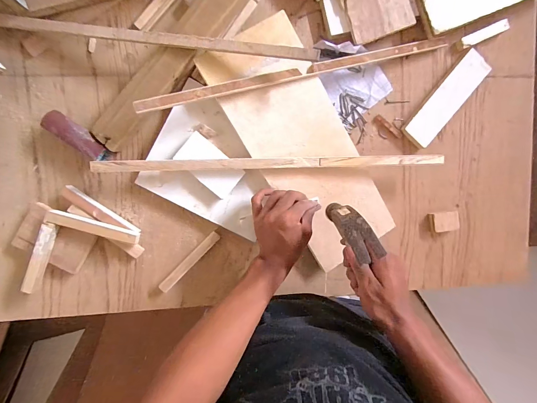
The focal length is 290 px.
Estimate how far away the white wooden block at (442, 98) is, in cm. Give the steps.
Endpoints: (482, 57), (411, 141)
True size ≈ 21.8 cm
Apparent size = √((482 - 411)² + (141 - 57)²) = 110 px
Depth = focal length · true size / apparent size = 290 · 21.8 / 110 = 57.5 cm
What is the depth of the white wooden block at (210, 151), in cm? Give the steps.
Endpoints: (183, 144), (234, 187)
True size ≈ 11.8 cm
Apparent size = √((234 - 183)² + (187 - 144)²) = 67 px
Depth = focal length · true size / apparent size = 290 · 11.8 / 67 = 51.1 cm
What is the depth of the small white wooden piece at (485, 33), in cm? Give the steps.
Endpoints: (462, 44), (509, 23)
True size ≈ 10.1 cm
Apparent size = √((509 - 462)² + (44 - 23)²) = 51 px
Depth = focal length · true size / apparent size = 290 · 10.1 / 51 = 57.4 cm
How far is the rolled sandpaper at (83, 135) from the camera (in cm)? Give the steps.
Endpoints: (45, 114), (113, 159)
True size ≈ 14.1 cm
Apparent size = √((113 - 45)² + (159 - 114)²) = 82 px
Depth = focal length · true size / apparent size = 290 · 14.1 / 82 = 49.9 cm
